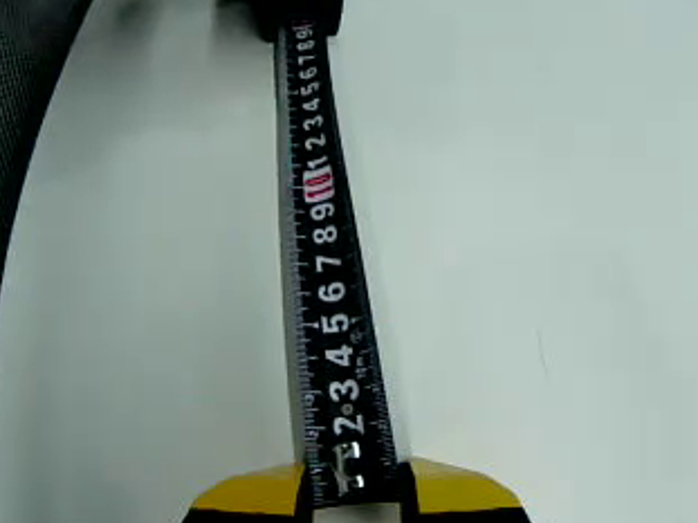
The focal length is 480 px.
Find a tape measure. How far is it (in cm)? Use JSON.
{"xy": [340, 398], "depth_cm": 12.5}
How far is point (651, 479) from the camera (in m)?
0.11
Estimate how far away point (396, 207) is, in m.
0.17
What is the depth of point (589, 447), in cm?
12.1
